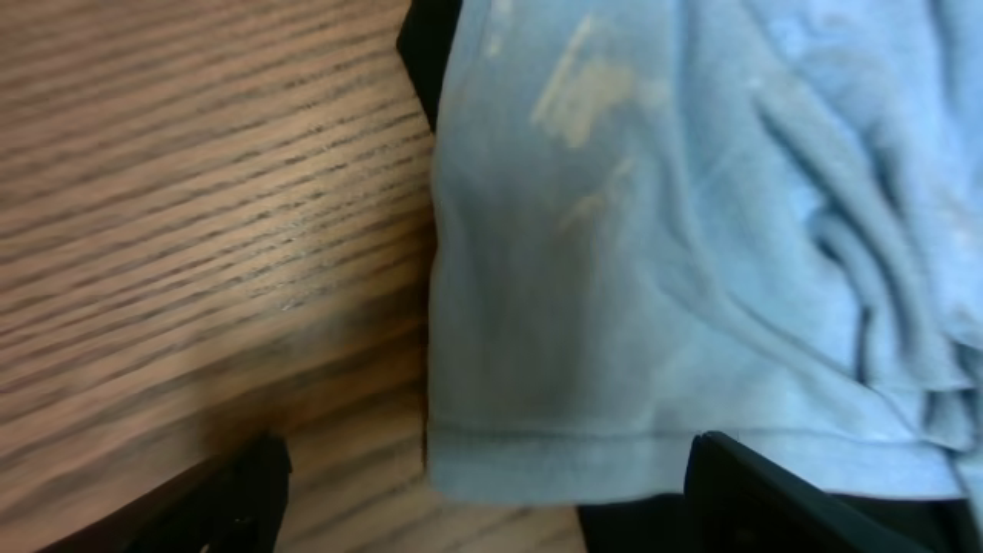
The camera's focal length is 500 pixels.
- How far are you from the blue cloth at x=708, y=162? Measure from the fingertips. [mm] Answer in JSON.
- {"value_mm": 77}
